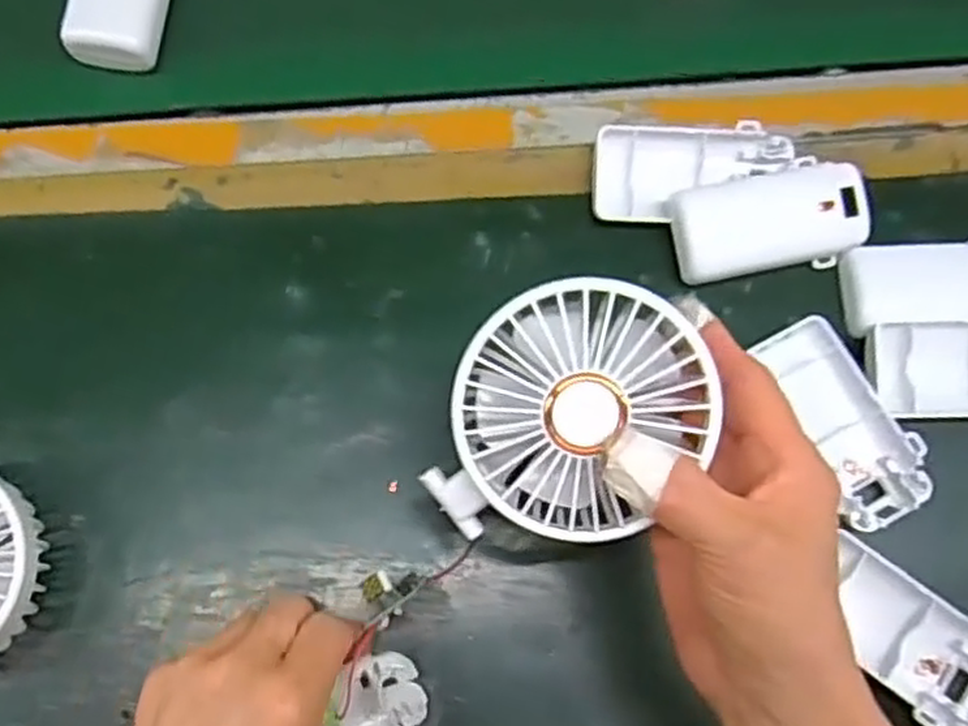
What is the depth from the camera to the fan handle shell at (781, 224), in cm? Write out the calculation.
Opposite edges: (672, 243), (868, 203)
Actual size parallel to the image plane ≈ 9.3 cm
Size in pixels = sqrt((868 - 672)^2 + (243 - 203)^2) = 200 px
Focal length ≈ 830 px
Depth = focal length * actual size / size in pixels = 830 * 9.3 / 200 = 38.6 cm
